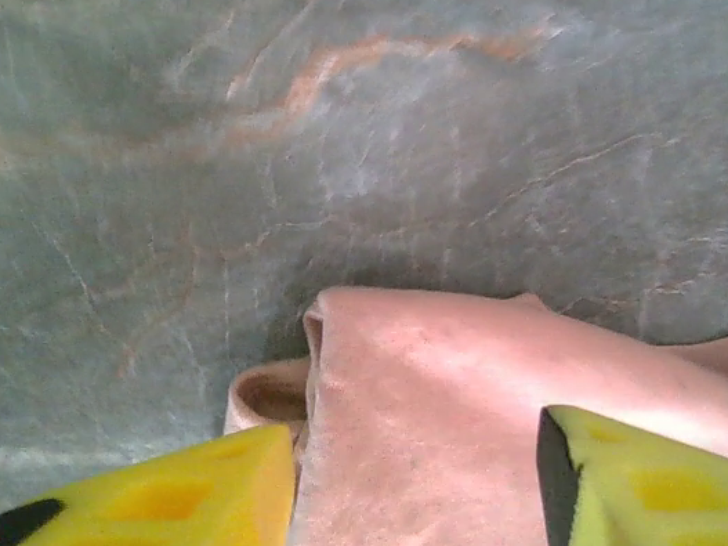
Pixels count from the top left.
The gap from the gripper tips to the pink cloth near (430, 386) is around two inches.
